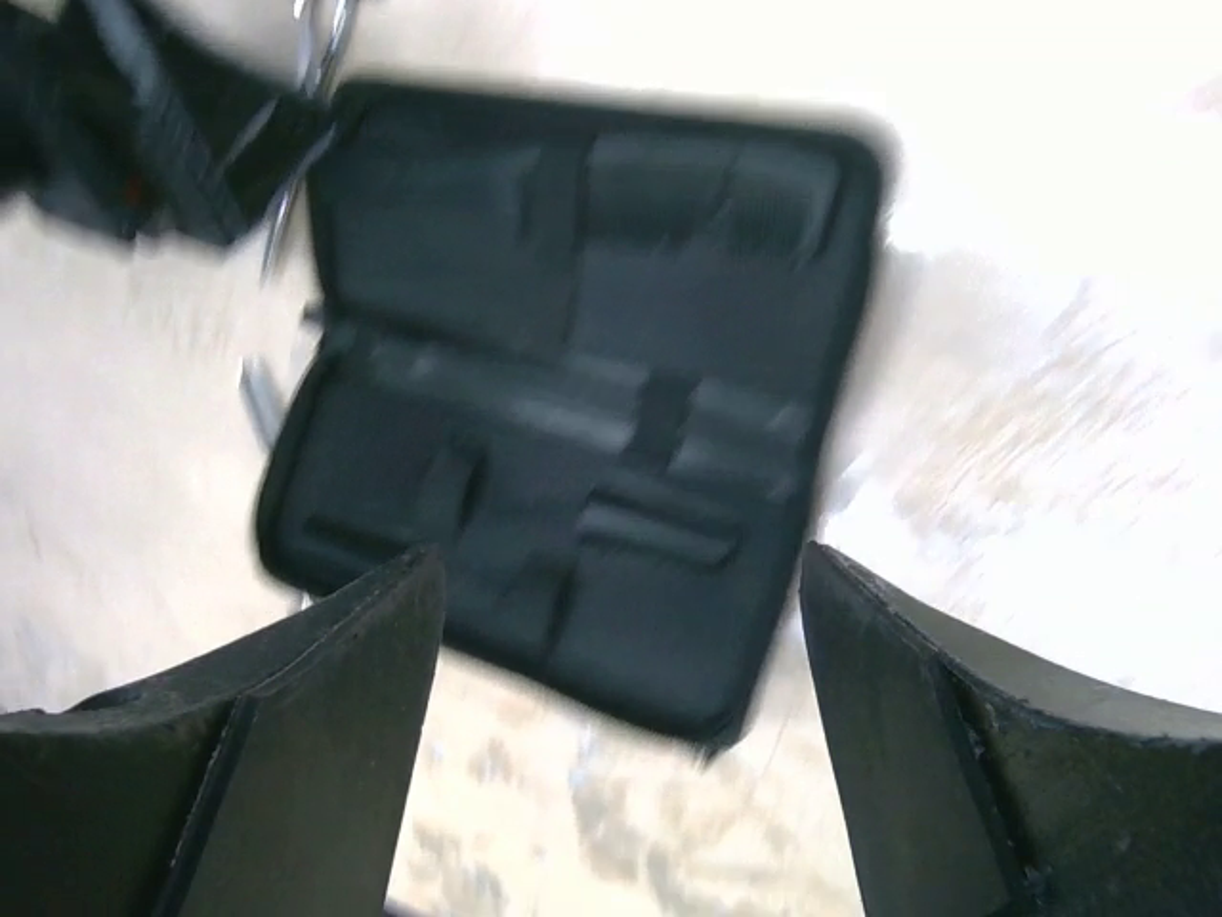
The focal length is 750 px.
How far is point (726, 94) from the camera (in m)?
0.245
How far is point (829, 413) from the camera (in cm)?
24.6
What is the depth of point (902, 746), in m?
0.094
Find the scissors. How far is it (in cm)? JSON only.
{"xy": [319, 58], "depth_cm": 29.7}
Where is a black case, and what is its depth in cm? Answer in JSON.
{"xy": [592, 310], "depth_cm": 26.9}
